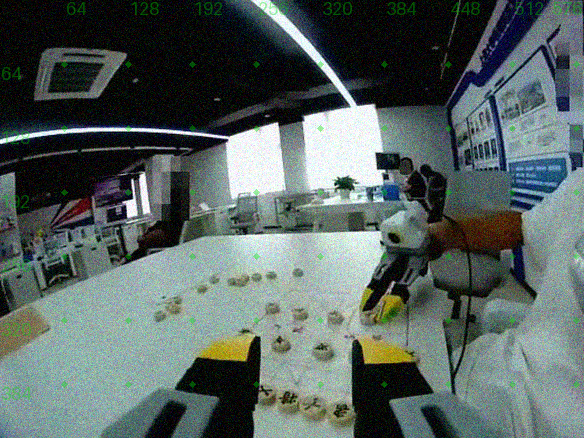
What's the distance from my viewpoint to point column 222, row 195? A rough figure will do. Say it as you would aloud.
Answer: Twenty feet
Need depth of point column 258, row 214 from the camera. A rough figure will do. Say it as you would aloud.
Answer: Fifteen feet
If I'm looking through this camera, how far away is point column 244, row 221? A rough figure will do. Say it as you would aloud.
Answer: Fifteen feet
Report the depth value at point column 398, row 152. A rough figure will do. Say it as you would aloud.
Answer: Fourteen feet
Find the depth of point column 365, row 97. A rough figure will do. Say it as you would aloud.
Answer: Fourteen feet
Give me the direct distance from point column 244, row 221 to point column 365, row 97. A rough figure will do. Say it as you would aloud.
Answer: Twelve feet
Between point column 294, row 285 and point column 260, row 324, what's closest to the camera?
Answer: Point column 260, row 324
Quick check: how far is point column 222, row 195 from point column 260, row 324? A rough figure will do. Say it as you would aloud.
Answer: Twenty feet
